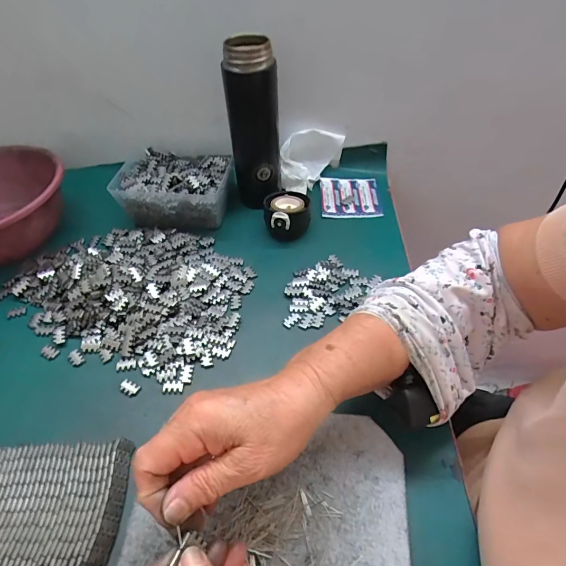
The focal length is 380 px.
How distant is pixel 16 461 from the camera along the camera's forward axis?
1.026 ft

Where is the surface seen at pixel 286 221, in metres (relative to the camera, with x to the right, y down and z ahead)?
(0.004, -0.078, 0.474)

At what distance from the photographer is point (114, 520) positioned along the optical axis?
0.290 metres

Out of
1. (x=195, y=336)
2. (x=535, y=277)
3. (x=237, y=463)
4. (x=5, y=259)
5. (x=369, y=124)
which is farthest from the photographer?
(x=369, y=124)

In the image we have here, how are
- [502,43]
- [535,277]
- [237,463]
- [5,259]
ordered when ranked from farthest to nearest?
[5,259]
[502,43]
[535,277]
[237,463]

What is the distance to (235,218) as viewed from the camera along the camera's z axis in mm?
548

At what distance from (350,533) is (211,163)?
18.78 inches

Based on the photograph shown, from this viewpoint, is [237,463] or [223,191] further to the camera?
[223,191]

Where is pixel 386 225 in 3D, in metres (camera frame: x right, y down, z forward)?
(0.143, -0.079, 0.519)

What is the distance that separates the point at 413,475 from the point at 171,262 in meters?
0.349

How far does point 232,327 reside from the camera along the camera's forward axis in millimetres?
409

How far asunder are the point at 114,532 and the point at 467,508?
27.2 cm

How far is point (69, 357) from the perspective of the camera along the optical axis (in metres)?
0.400

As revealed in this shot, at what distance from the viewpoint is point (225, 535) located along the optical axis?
278mm

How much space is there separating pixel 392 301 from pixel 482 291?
69 millimetres

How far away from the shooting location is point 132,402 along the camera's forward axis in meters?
0.365

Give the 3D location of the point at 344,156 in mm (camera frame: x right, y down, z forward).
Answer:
(96, -199, 588)

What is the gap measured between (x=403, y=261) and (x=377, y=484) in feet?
0.896

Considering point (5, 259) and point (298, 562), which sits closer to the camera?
point (298, 562)

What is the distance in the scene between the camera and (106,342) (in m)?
0.404

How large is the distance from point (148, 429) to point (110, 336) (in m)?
0.117

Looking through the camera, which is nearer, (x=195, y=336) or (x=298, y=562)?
(x=298, y=562)

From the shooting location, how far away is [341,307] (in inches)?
16.52
